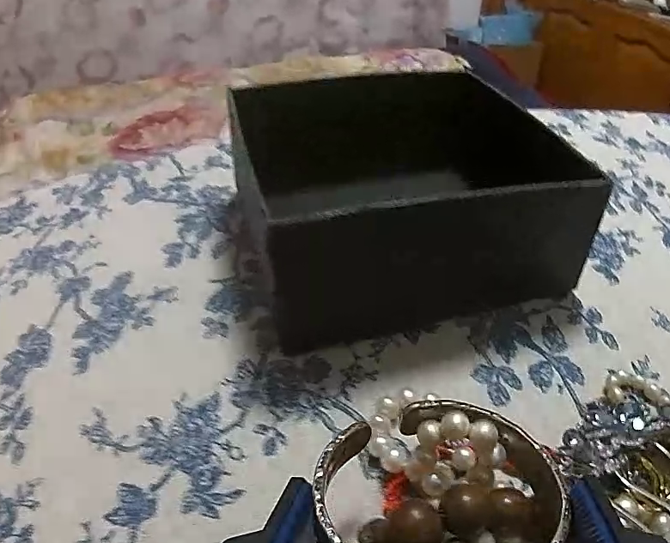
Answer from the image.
**Does the surface at <406, 415> lie beyond 20 centimeters of the camera? Reply YES or NO.**
NO

**Need depth of the surface at <113, 312> from the camera. Give it in cm. Leave out the unit.**
20.9

**Checking: how far is the surface at <251, 275> from my camera right now? Give it in cm. Leave out the unit.**
22.3

**What margin of depth does the surface at <146, 132> have over the surface at <271, 118>? Give it in cm. Leave out the unit.**
80.4

**Let me know whether the surface at <354, 486> is farther from the camera than 31 centimeters. Reply YES or NO.**
NO

**How far does the surface at <273, 395> lie from the point of view of this shot? Give it in cm. Leave out the unit.**
17.4

